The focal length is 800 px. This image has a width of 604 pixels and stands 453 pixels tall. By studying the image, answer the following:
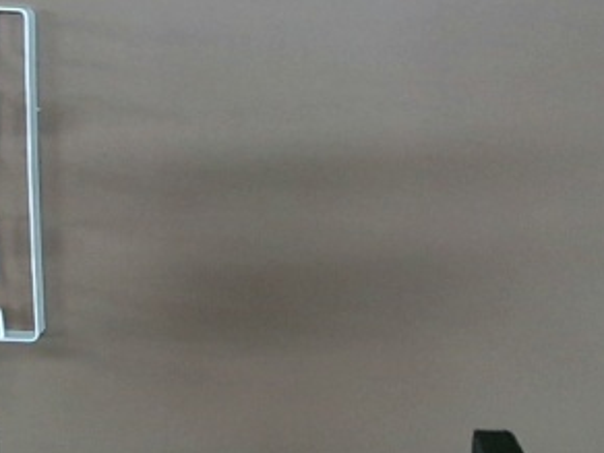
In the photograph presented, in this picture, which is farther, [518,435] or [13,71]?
[518,435]

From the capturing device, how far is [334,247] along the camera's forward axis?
541mm

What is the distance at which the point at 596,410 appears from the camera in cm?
57.3

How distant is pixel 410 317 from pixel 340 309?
0.158 ft

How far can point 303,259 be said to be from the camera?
1.786ft

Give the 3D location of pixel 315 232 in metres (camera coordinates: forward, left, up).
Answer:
(0.538, -0.009, -0.003)

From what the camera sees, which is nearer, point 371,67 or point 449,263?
point 371,67

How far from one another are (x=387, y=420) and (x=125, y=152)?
261mm

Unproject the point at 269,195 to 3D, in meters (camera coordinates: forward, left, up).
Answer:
(0.532, 0.021, 0.021)

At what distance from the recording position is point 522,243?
21.16 inches

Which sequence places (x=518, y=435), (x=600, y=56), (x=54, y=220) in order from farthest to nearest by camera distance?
1. (x=518, y=435)
2. (x=54, y=220)
3. (x=600, y=56)

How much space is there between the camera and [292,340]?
563 millimetres

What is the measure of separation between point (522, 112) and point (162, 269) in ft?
0.852

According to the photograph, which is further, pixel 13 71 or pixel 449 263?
pixel 449 263

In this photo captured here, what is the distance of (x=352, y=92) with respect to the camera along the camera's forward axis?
509 mm

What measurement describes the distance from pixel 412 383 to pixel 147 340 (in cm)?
18.6

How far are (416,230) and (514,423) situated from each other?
157mm

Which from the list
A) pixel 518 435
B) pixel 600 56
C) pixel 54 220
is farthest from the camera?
pixel 518 435

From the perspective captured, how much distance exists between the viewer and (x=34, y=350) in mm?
571

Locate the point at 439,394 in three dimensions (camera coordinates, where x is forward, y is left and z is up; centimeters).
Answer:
(57.2, -9.5, -11.5)

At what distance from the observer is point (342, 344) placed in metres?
0.563

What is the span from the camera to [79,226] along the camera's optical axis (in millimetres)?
542

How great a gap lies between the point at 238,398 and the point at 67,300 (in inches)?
5.41
